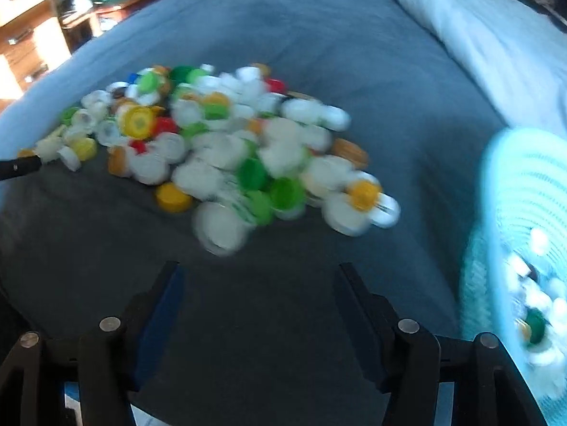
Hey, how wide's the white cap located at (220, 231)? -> Approx. 0.050 meters
